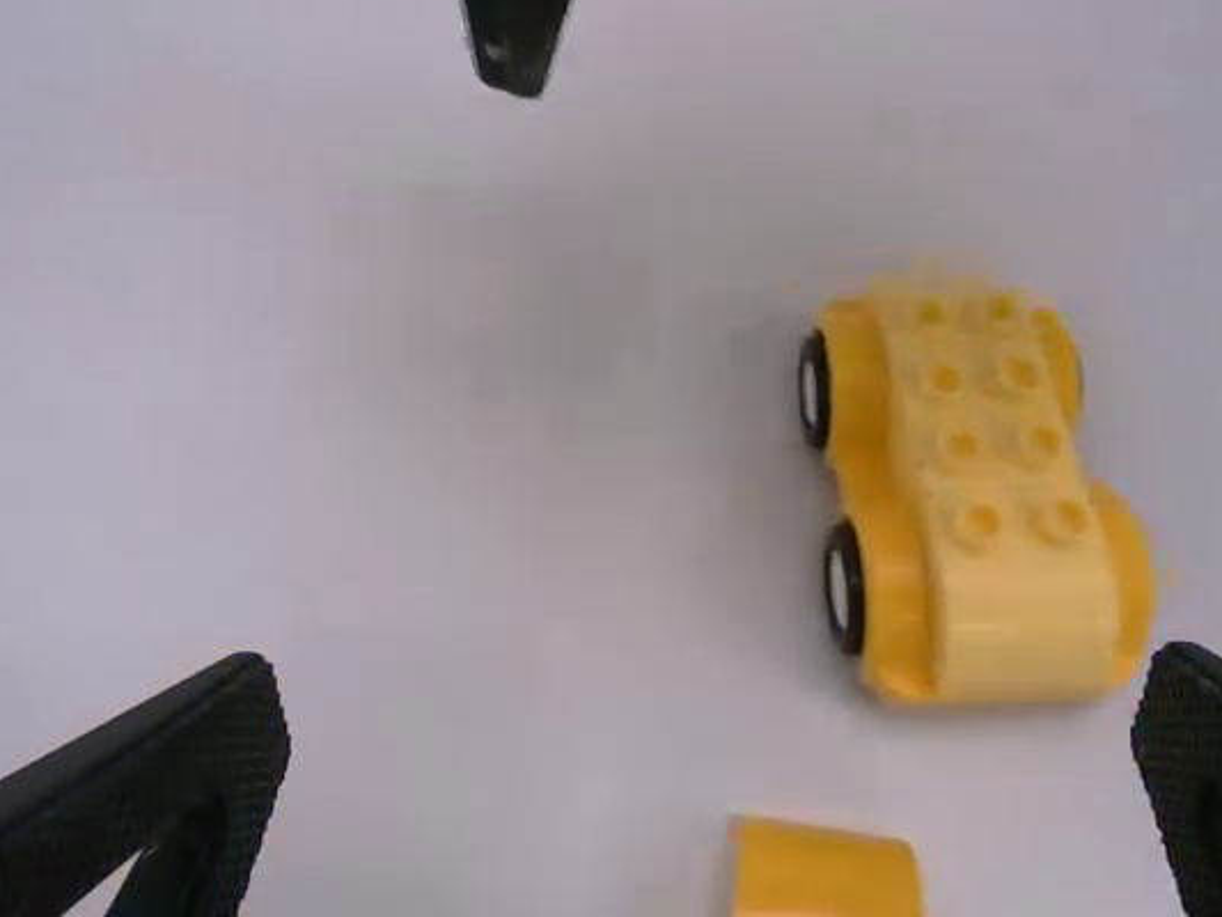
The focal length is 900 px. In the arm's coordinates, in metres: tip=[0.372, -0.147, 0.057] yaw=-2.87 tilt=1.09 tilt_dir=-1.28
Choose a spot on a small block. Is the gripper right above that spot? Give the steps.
Small block: pixel (824, 874)
Spot straight below the gripper: (732, 833)
Gap right in the picture ~ 0.016 m
Gap up in the picture ~ -0.007 m
Picture right, in the arm's axes = (cos(yaw), sin(yaw)) = (cos(-2.87), sin(-2.87)) = (-0.963, -0.268)
Picture up, in the arm's axes = (-sin(yaw), cos(yaw)) = (0.268, -0.963)
Move = gap right * picture right + gap up * picture up = 0.016 * (-0.963, -0.268) + (-0.007) * (0.268, -0.963) = (-0.017, 0.002) m
New position = tip + move = (0.372, -0.147) + (-0.017, 0.002) = (0.355, -0.145) m
Length of the move = sqrt((-0.017)**2 + 0.002**2) = 0.017 m
Lined up (within 0.02 m)? 0.017 < 0.02, so yes
